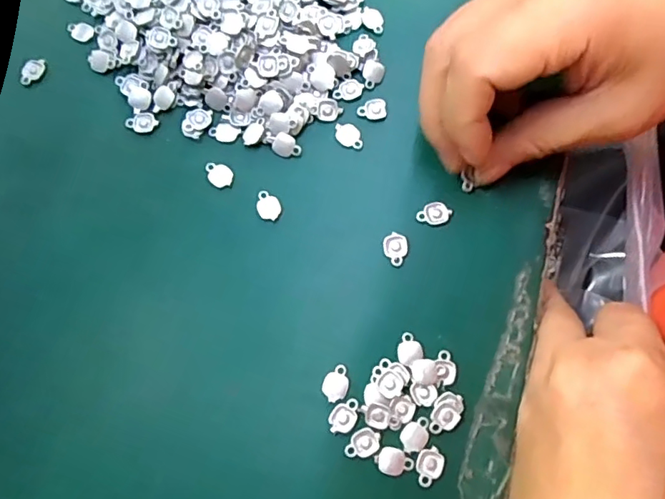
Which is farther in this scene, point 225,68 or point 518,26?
point 225,68

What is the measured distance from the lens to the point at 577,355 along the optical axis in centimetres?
19.0

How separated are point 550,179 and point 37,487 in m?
0.243

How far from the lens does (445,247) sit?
8.79 inches

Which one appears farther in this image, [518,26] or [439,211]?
[439,211]

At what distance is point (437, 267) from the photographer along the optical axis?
0.726 ft

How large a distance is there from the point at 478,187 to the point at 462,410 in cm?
9.3

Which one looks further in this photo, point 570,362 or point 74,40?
point 74,40

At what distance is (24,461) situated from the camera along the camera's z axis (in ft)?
0.690

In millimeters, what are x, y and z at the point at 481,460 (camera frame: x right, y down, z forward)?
(56, 80, 202)

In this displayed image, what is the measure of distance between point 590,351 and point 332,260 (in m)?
0.103

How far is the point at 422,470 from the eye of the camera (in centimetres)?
20.0

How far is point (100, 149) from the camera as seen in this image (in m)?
0.239

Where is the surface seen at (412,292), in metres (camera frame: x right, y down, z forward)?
(0.033, 0.018, 0.219)

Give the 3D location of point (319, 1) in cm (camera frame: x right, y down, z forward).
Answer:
(-0.6, -11.7, 25.1)

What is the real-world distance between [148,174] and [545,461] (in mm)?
194

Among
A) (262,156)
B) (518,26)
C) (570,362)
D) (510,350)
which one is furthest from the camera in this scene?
(262,156)

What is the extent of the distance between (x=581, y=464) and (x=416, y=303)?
80 mm

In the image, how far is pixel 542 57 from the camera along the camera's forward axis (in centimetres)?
17.0

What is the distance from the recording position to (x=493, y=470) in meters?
0.200

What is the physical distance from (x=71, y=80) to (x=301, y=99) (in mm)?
110

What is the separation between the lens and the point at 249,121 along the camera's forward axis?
238 mm

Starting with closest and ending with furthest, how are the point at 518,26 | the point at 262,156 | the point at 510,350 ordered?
the point at 518,26 < the point at 510,350 < the point at 262,156
